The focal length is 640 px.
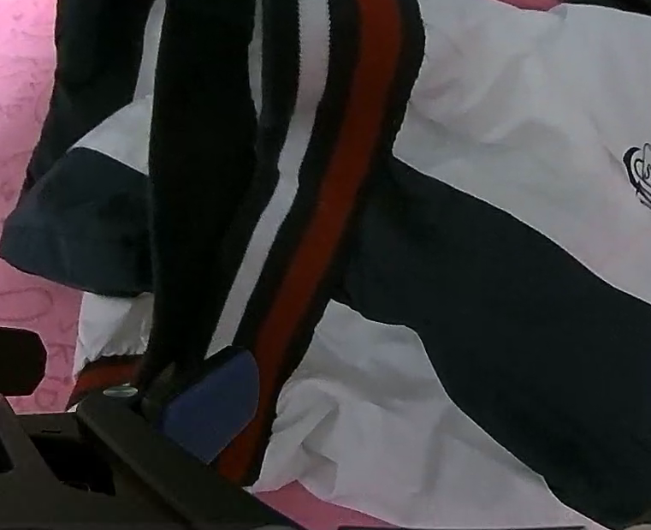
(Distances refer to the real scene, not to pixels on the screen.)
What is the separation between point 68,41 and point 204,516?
0.839 feet

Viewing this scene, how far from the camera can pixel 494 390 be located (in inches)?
8.79

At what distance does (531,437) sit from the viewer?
0.220 metres

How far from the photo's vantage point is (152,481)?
7.2 cm

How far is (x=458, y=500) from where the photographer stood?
0.784ft

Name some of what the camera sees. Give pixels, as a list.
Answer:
- jacket [536, 169]

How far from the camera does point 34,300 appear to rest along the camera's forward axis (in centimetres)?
32.0

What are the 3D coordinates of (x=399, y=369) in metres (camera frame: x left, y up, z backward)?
(-0.030, -0.044, -0.265)

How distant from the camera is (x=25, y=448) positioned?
76 millimetres

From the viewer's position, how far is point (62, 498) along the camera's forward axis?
0.067 meters

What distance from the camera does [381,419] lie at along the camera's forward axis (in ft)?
0.860

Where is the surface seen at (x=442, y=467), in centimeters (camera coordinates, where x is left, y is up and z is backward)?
(-4.4, -8.2, -24.7)
